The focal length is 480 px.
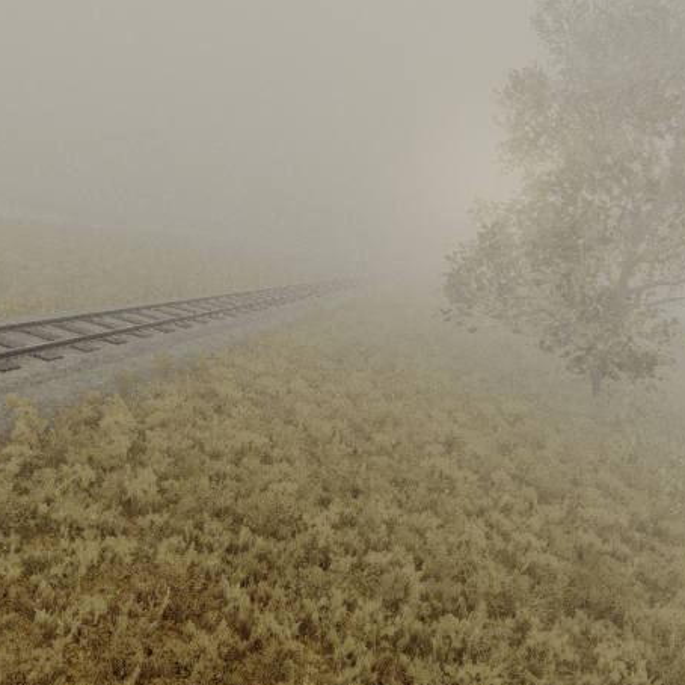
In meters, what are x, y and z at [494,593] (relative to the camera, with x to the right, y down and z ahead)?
(2.07, 3.45, 6.71)

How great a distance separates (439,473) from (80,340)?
899 centimetres

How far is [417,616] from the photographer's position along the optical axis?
6.36 m

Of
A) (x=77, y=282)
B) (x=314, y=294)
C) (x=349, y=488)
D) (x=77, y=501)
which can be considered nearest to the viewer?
(x=77, y=501)

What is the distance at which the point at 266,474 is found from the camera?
8.58 metres

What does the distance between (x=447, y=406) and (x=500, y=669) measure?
9027 millimetres

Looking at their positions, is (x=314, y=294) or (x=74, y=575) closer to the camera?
(x=74, y=575)

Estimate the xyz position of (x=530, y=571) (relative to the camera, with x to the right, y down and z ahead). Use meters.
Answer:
(2.91, 3.57, 7.65)

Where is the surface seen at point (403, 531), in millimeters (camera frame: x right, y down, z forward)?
(914, 2883, 7369)

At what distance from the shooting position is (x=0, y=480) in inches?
262

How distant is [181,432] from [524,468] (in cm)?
758

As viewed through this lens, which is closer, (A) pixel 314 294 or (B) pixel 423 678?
(B) pixel 423 678

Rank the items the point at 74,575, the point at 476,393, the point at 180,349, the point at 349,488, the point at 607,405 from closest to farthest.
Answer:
the point at 74,575 → the point at 349,488 → the point at 180,349 → the point at 476,393 → the point at 607,405

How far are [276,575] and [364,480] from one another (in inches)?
106

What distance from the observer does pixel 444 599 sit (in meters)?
6.31

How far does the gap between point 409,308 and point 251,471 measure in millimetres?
26560

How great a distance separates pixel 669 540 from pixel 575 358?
872 cm

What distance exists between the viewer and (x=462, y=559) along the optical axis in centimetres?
736

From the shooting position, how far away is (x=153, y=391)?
11.0m

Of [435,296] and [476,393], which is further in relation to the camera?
[435,296]

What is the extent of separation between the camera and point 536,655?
19.2 feet

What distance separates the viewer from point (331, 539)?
264 inches

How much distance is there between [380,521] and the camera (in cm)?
760
